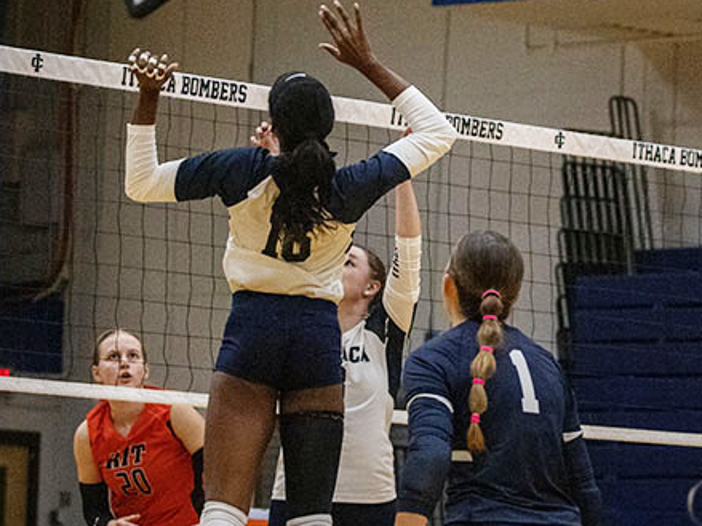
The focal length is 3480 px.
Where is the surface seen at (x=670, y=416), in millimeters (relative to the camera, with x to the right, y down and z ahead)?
(2443, 1173, 26534)

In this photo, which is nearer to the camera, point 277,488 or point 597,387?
point 277,488

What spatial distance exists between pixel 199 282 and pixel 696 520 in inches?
283

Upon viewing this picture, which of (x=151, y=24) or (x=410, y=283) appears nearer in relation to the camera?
(x=410, y=283)

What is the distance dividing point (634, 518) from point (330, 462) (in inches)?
639

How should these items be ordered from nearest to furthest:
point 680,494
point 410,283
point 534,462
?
point 534,462 → point 410,283 → point 680,494

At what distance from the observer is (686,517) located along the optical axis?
2619 cm

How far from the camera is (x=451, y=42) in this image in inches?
1245

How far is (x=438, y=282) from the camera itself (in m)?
28.4

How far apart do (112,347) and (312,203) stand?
372 cm

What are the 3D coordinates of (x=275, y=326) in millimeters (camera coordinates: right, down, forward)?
(-216, 184, 10020)

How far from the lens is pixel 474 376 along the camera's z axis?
9.25 metres

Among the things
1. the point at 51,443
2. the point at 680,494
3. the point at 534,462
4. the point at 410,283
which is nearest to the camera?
the point at 534,462

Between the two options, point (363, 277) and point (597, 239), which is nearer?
point (363, 277)

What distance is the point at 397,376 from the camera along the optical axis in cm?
1253

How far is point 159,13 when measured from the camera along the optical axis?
33849 millimetres

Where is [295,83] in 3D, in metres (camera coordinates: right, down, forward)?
(-0.16, -0.51, 10.00)

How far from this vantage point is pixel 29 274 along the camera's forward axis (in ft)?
99.9

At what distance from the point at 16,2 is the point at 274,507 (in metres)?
19.3

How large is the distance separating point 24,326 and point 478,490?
21.0 metres

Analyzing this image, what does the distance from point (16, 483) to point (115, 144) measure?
3.46 metres

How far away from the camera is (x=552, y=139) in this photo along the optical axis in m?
14.1

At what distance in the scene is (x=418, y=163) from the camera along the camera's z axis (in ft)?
34.0
